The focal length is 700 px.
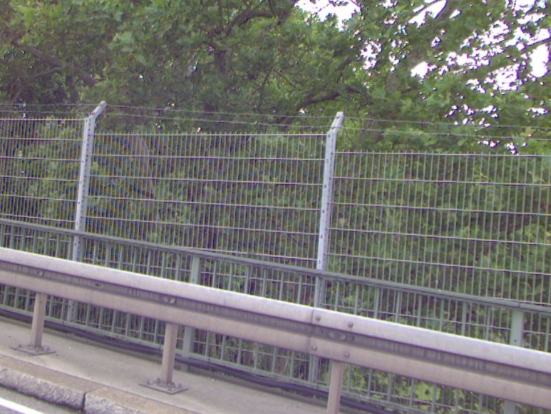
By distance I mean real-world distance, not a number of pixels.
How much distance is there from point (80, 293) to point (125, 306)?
445 millimetres

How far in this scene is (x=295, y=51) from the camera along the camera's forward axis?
7324mm

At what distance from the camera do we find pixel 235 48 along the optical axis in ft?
25.8

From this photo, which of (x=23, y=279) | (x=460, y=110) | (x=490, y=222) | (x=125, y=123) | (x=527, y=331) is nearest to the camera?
(x=527, y=331)

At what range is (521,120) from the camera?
22.3ft

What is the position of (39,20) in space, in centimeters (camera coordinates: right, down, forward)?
(-275, -209, 786)

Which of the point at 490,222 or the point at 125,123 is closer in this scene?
the point at 490,222

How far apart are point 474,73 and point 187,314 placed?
4593 millimetres

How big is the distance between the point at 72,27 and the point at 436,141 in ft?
16.0

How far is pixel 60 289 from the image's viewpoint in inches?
222

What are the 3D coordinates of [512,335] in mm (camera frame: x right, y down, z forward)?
(1928, 1023, 6246)

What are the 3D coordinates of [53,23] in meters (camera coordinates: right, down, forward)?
(-2.67, -2.12, 8.14)

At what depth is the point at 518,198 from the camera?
6.12 m

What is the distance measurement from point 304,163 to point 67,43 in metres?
3.72

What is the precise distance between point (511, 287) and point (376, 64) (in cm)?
322

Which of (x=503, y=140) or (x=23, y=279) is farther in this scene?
(x=503, y=140)

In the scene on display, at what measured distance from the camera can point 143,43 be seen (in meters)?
7.46

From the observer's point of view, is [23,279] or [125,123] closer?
[23,279]

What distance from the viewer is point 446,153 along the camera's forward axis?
6625mm

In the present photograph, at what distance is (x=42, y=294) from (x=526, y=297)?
389 cm

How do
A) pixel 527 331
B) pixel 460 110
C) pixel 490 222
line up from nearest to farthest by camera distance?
pixel 527 331 → pixel 490 222 → pixel 460 110

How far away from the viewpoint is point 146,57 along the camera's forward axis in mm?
7448

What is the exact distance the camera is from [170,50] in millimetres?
7771
